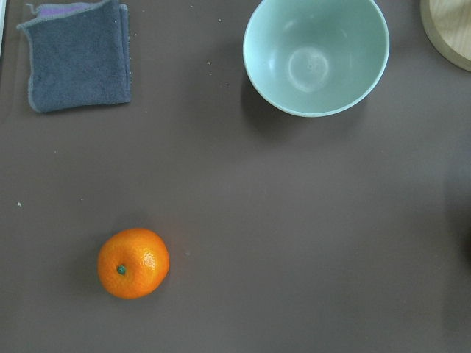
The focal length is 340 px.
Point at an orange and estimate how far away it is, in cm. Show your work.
Location: (133, 262)
Edge pixels: (97, 272), (168, 254)
Size in pixels = √((168 - 97)² + (272 - 254)²) = 73 px
Actual size ≈ 7.2 cm
Depth = focal length · actual size / size in pixels = 340 · 7.2 / 73 = 33.5 cm
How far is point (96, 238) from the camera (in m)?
0.400
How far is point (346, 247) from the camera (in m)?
0.360
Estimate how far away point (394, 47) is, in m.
0.363
